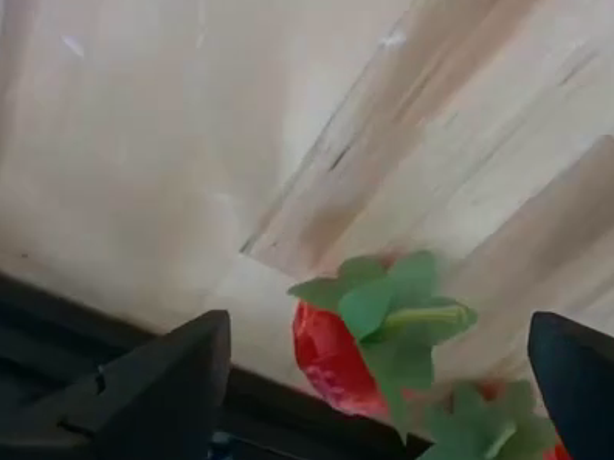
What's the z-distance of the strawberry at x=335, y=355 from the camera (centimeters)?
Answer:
11.0 centimeters.
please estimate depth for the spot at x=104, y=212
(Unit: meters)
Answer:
0.120 meters.
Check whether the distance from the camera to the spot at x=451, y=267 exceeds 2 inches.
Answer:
Yes.
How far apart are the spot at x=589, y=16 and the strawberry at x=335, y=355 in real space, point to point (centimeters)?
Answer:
8.0 centimeters.
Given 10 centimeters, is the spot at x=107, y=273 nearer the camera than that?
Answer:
No.
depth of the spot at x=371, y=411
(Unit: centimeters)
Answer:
11.5 centimeters.
